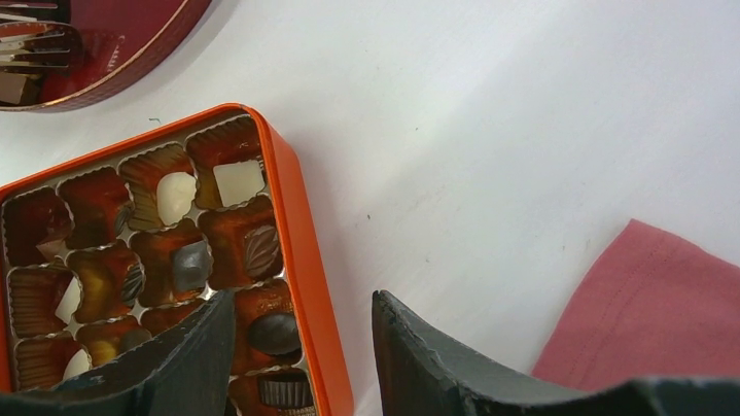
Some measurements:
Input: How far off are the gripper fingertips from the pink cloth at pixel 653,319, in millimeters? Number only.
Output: 179
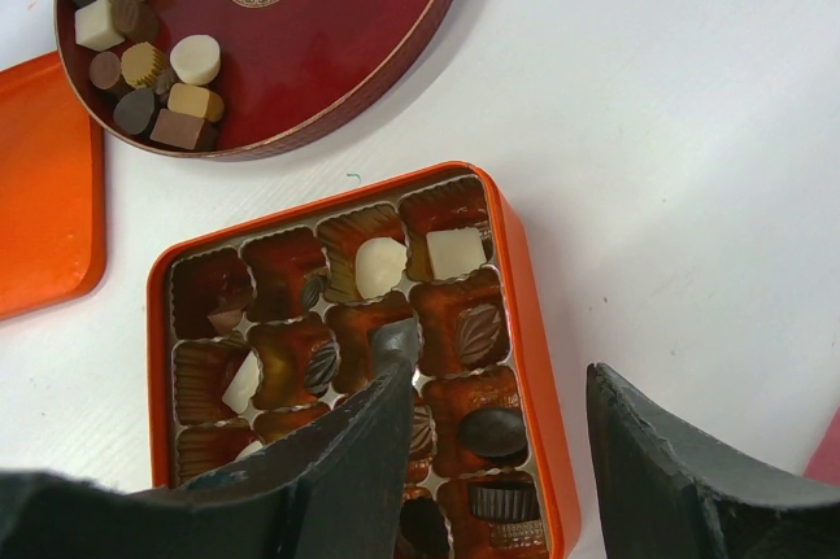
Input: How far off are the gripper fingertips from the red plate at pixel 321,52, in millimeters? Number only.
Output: 285
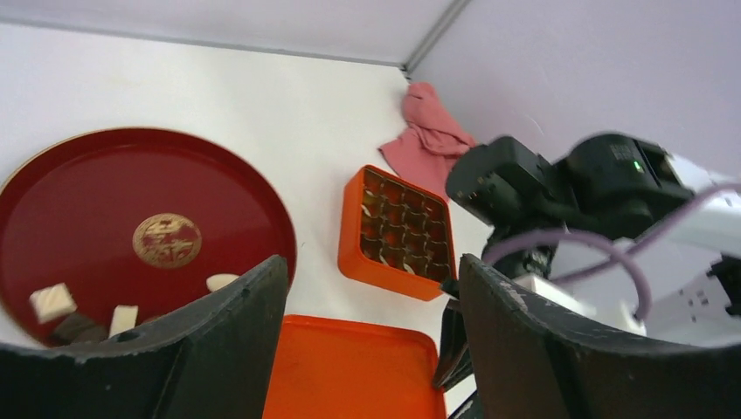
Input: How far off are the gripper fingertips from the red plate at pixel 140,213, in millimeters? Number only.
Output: 397
